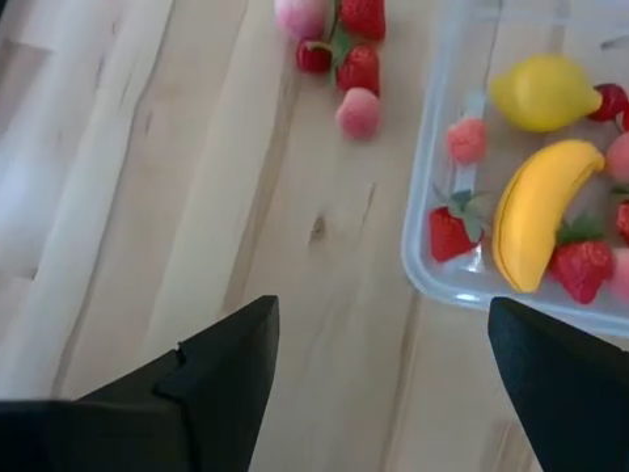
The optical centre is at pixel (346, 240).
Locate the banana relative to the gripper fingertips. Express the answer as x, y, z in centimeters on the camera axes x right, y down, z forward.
(10.8, -5.8, 12.7)
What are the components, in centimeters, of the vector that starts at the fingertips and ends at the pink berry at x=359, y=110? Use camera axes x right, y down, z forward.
(-0.2, -9.9, 15.1)
